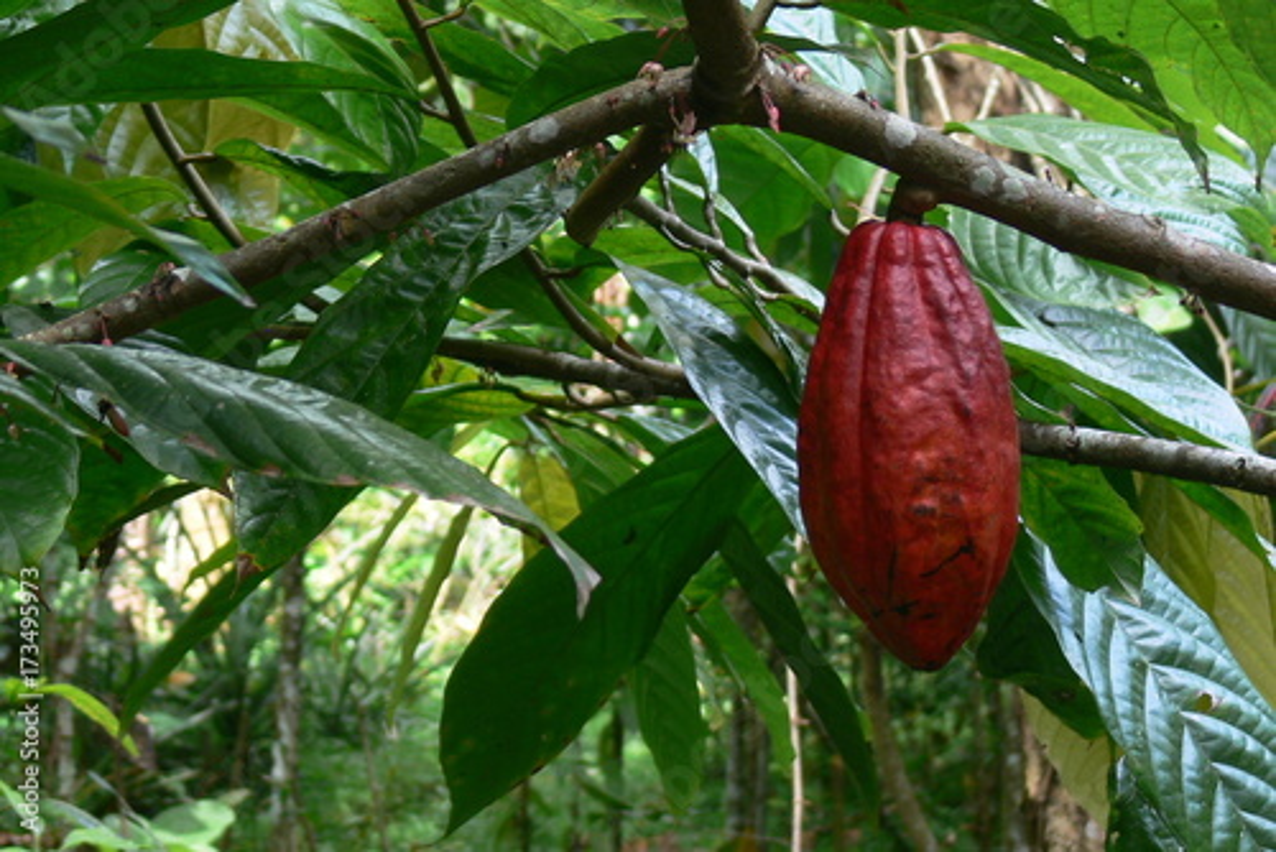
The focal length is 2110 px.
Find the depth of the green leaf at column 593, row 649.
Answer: It's 108.3 centimetres away.
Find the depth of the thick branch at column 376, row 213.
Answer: It's 84.1 centimetres away.
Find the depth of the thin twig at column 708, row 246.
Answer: It's 104.3 centimetres away.
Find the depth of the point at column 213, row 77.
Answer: It's 90.2 centimetres away.
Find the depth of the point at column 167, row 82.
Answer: It's 89.6 centimetres away.
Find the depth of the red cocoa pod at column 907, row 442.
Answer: It's 78.6 centimetres away.
